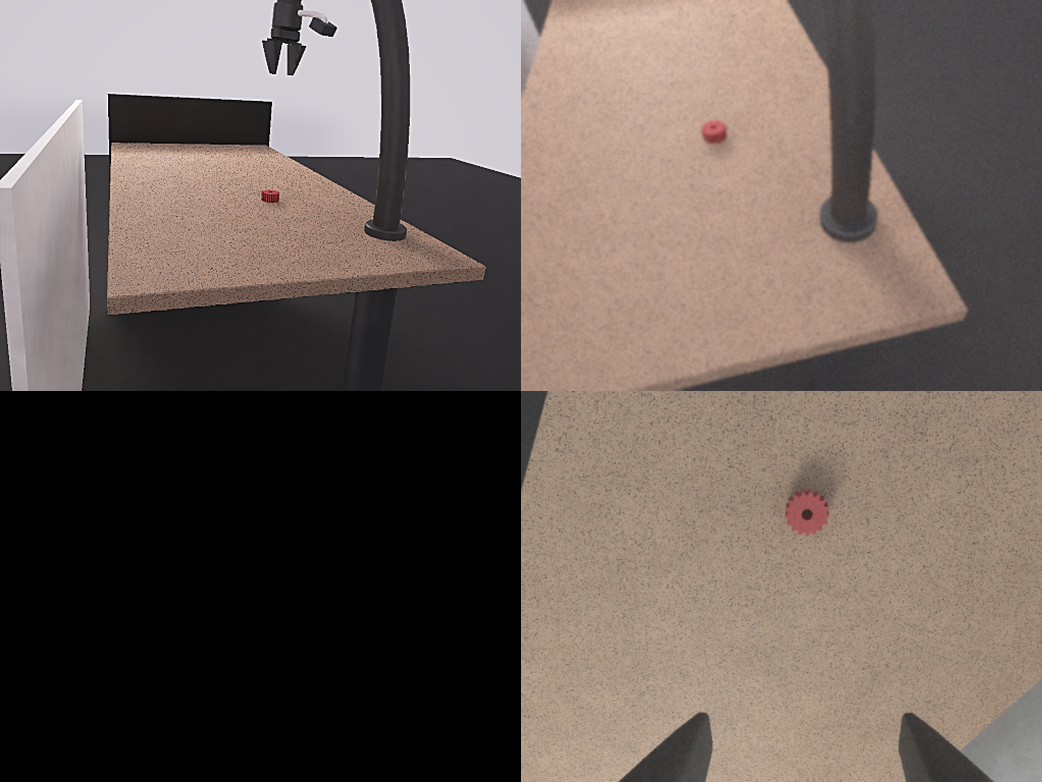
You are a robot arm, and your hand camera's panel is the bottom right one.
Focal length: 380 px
> how far do I still have to push forward to be even with the gear
Answer in m.
About 0.301 m.
> How far is the gear displaced sideways from the gripper fingers in m?
Right 0.007 m.
> In the wrist image, what vertical offset does the gear have from the end effector's pointing axis in m?
Up 0.001 m.
